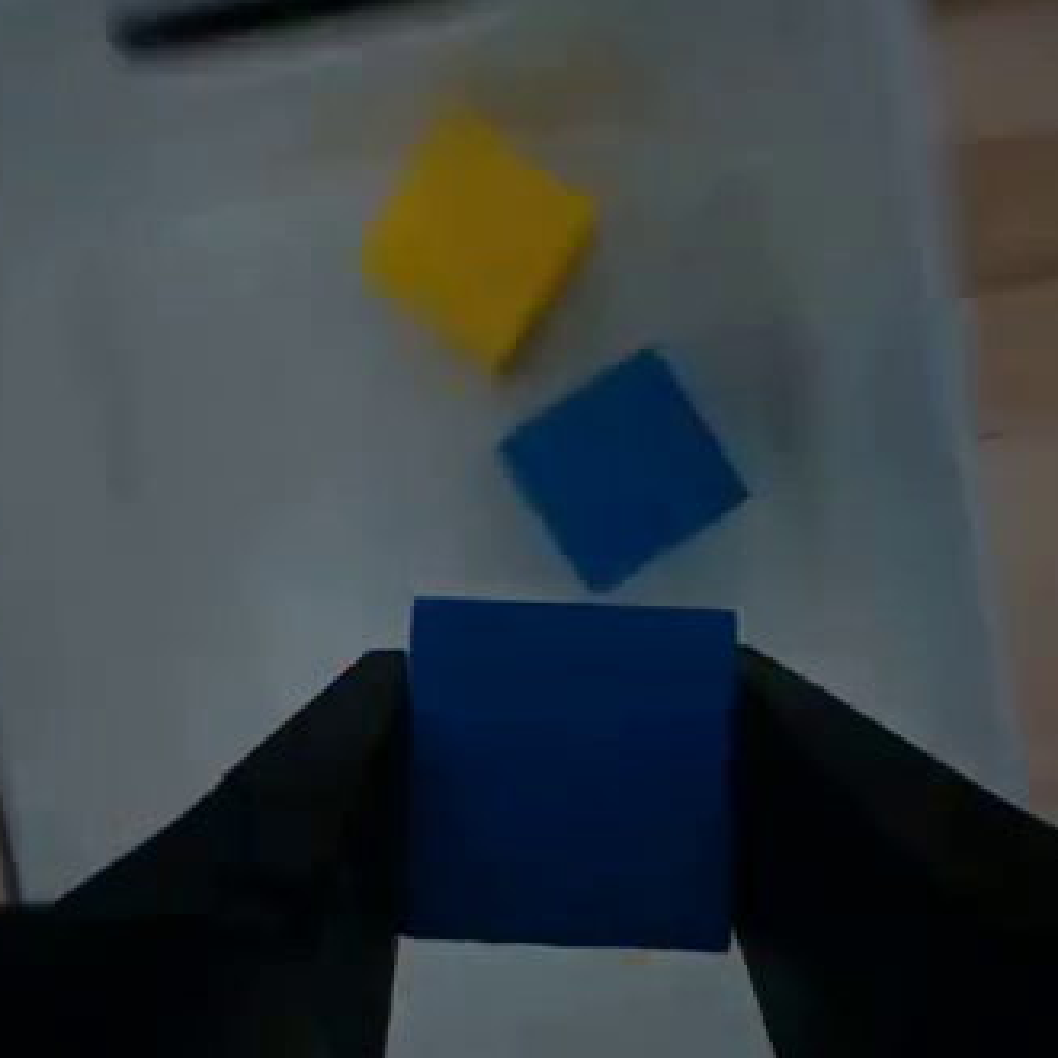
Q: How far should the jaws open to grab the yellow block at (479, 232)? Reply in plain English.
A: The yellow block at (479, 232) has a width of 3.3 cm.
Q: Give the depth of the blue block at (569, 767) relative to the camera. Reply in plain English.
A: The depth at the blue block at (569, 767) is 9.2 cm.
